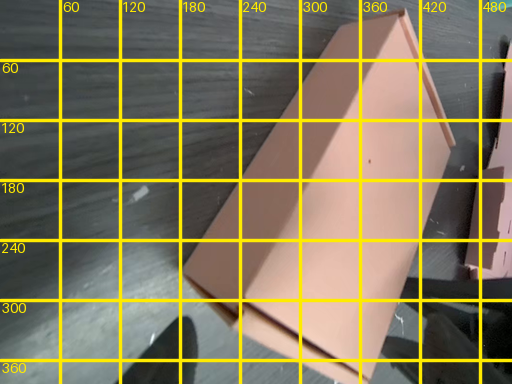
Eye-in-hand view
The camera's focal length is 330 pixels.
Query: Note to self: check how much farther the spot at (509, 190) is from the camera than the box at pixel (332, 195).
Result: About 11.4 inches
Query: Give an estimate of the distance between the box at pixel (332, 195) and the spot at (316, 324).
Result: About 1.9 inches
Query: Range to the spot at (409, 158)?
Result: About 6.6 inches
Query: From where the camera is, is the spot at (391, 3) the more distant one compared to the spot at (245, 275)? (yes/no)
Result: Yes
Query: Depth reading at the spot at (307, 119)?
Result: About 5.8 inches
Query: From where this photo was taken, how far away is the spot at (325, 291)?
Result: About 5.5 inches
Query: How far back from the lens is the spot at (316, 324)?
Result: About 5.4 inches
